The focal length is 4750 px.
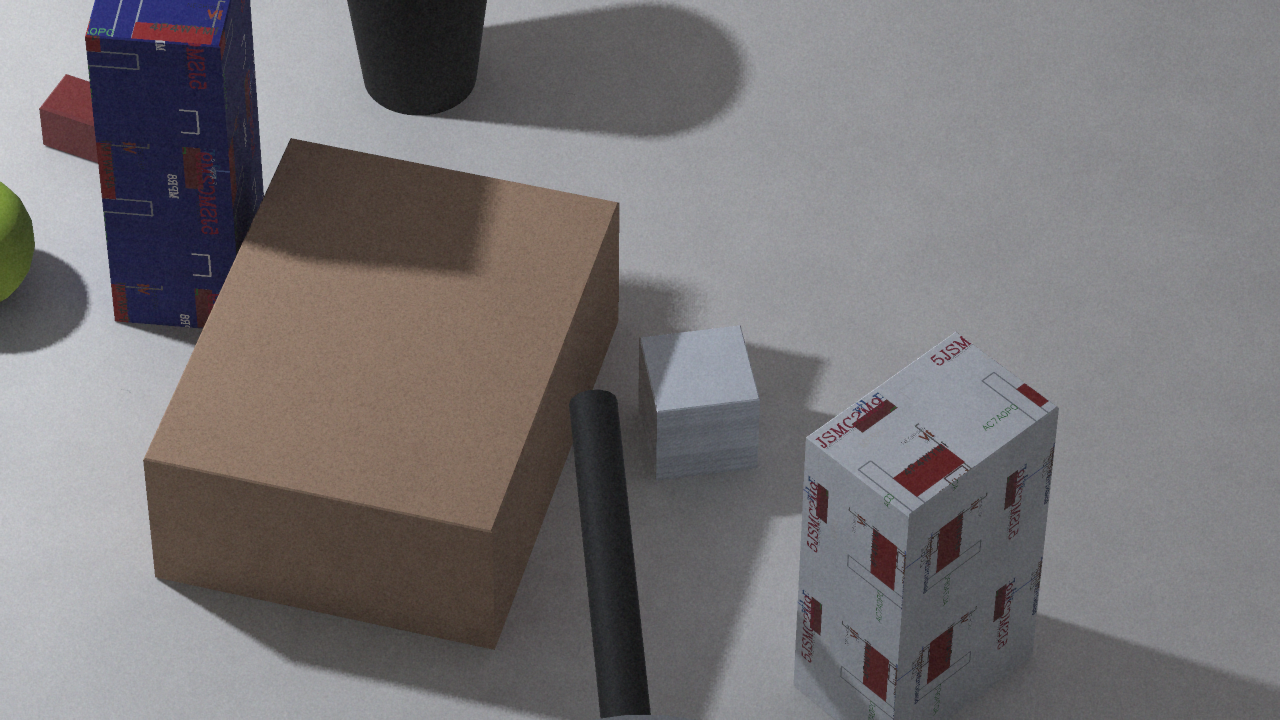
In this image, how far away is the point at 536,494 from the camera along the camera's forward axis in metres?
2.21

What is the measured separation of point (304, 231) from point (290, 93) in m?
0.20

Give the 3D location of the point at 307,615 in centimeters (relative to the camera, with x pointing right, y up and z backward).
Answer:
(-15.4, -11.9, -220.5)

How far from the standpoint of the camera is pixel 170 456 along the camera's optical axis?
2.16 meters

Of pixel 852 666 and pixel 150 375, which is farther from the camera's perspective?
pixel 150 375

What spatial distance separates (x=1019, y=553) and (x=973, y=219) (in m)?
0.31

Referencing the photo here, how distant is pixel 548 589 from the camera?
2.22 metres

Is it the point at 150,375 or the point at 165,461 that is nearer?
the point at 165,461

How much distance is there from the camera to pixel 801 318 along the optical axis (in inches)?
92.04

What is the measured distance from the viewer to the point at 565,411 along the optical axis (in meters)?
2.25

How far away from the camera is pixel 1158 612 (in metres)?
2.21

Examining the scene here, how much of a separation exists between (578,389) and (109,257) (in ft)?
0.78

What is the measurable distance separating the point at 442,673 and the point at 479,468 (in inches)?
3.93

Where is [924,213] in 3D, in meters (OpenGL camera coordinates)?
(0.143, 0.074, -2.388)

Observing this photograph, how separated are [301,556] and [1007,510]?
331 millimetres

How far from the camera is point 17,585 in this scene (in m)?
2.22

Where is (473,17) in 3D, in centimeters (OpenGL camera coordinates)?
(-8.4, 17.3, -239.4)

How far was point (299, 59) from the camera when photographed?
2462mm

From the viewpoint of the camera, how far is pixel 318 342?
86.97 inches

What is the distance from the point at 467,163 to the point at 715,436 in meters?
0.24

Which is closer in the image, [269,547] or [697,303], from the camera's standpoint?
[269,547]
